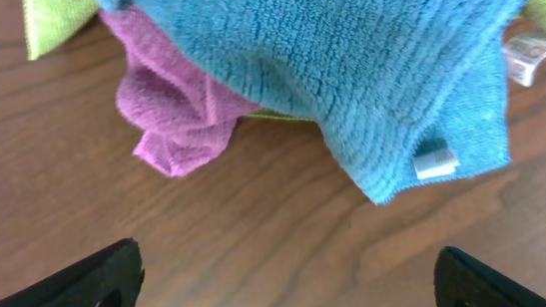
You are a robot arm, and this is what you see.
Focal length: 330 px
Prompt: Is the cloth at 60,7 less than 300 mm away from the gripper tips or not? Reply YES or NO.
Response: YES

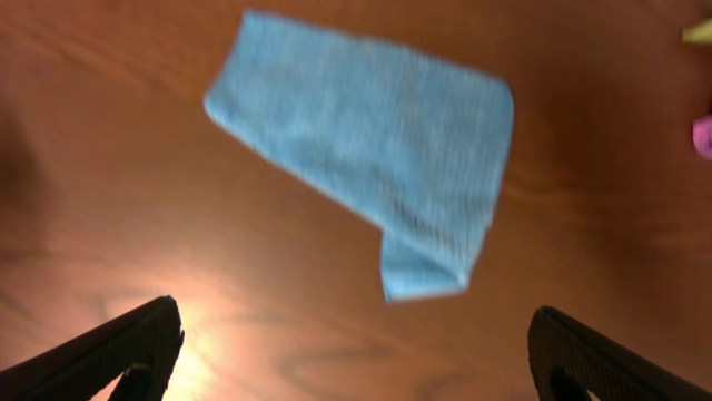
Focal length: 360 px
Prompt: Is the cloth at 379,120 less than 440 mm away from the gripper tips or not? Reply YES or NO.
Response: YES

